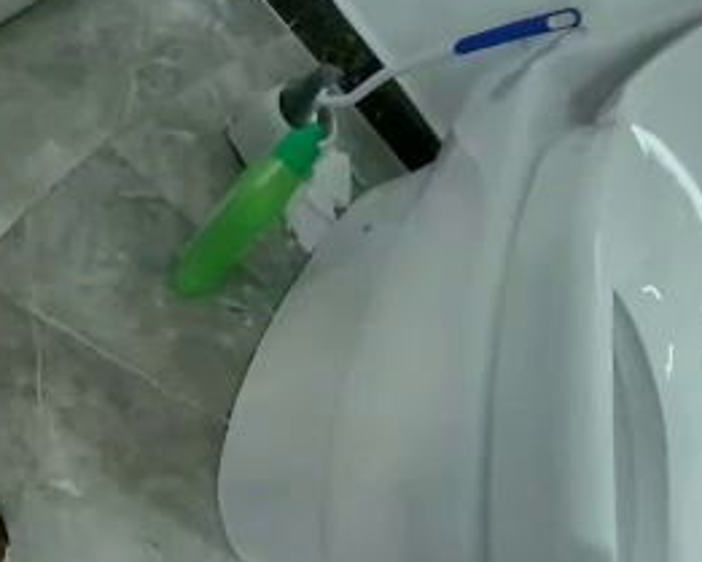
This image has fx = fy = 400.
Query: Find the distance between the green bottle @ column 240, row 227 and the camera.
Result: 0.368 meters
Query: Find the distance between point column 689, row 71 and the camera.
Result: 0.240 meters
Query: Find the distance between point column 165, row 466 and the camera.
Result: 0.414 meters
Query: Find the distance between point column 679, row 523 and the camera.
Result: 0.206 meters
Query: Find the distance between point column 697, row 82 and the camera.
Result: 0.241 meters
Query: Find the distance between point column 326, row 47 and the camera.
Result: 0.727 meters
